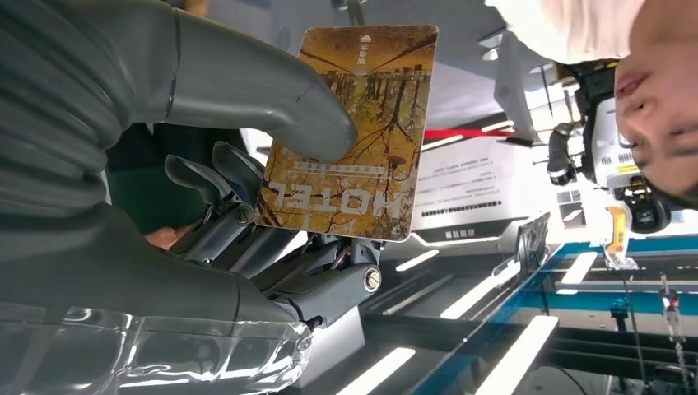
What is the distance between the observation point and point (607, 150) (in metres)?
1.505

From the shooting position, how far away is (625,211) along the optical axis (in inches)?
57.90

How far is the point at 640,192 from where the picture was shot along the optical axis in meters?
1.493

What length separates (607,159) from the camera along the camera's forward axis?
150.8cm

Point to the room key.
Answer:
(384, 136)

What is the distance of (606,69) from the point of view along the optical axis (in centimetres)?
154.3

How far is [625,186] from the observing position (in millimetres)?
1506
